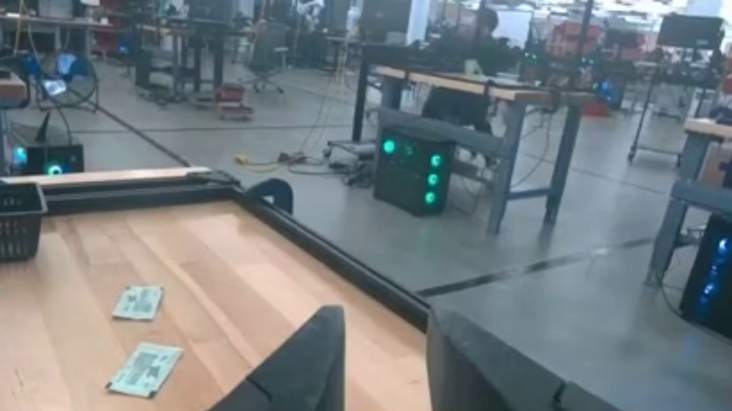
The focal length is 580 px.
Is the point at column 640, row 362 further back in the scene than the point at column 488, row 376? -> yes
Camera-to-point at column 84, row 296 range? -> about 50 centimeters
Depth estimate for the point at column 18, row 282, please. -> about 51 centimeters
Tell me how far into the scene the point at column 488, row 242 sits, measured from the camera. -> about 324 centimeters
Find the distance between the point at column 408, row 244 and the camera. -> about 306 centimeters
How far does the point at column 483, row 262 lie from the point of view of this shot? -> about 294 centimeters
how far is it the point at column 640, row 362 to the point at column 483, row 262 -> about 91 centimeters
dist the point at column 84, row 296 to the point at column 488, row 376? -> about 50 centimeters
